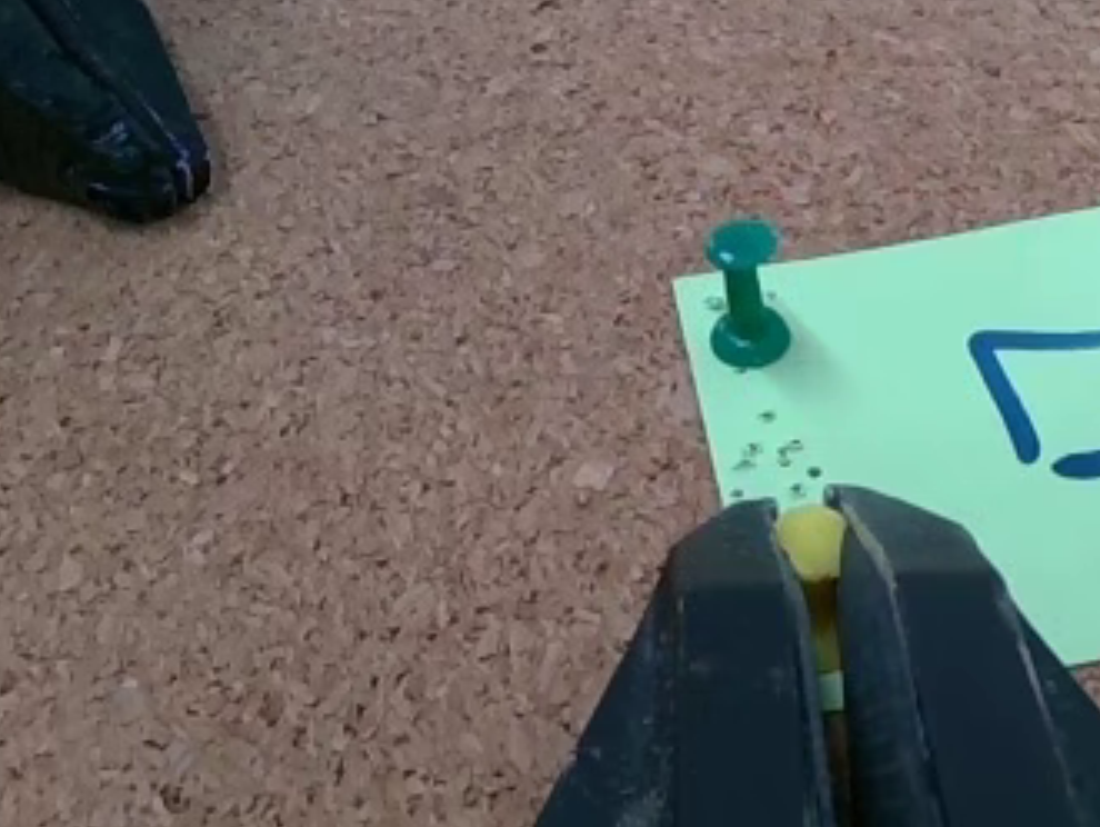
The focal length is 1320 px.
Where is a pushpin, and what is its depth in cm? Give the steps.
Position in the image: (751, 335)
Edges: (745, 221), (751, 367)
Apparent span = sqrt((751 - 745)**2 + (367 - 221)**2) = 146 px
Actual span ~ 1.4 cm
Distance from the camera = focal length * actual span / apparent span = 1320 * 1.4 / 146 = 12.7 cm
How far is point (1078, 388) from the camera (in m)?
0.124
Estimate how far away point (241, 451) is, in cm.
12.1
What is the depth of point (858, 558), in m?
0.089
